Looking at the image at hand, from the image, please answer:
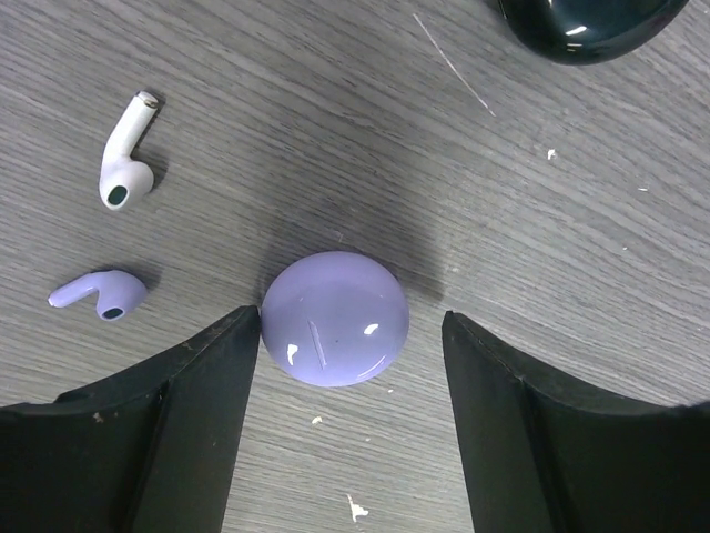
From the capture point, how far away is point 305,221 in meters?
0.140

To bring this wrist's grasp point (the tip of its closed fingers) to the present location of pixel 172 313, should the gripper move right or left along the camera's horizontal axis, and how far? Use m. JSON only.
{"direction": "left", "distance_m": 0.062}

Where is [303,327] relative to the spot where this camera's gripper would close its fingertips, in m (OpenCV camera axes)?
(-0.014, 0.001, -0.016)

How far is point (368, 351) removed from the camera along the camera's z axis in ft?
0.450

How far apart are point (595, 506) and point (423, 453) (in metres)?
0.147

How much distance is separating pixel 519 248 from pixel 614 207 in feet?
0.110

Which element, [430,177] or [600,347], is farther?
[600,347]

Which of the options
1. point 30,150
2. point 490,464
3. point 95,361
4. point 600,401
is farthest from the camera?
point 95,361

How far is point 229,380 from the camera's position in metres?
0.115

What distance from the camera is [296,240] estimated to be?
143 mm

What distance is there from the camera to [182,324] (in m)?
0.156

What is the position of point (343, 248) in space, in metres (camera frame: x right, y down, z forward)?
(-0.004, -0.007, 0.146)

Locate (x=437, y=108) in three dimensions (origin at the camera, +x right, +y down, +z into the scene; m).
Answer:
(0.024, -0.047, 0.126)

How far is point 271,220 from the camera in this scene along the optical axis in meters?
0.139

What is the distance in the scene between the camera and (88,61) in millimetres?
114

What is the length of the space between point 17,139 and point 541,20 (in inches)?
5.65

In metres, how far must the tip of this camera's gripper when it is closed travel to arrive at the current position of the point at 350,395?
0.046

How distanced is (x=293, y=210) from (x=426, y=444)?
0.412 feet

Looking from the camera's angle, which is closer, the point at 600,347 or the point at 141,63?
the point at 141,63

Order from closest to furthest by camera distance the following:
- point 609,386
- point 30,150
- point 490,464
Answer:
point 490,464 < point 30,150 < point 609,386

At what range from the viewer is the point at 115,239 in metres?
0.139

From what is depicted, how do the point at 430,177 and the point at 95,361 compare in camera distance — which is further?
the point at 95,361

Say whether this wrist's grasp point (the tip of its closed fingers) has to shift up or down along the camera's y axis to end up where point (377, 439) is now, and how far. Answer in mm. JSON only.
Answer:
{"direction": "down", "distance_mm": 59}

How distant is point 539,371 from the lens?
9.2 cm

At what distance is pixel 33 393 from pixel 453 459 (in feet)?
0.587

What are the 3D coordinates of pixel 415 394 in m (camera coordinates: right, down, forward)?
(0.025, 0.053, 0.181)

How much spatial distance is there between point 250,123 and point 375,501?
18.5cm
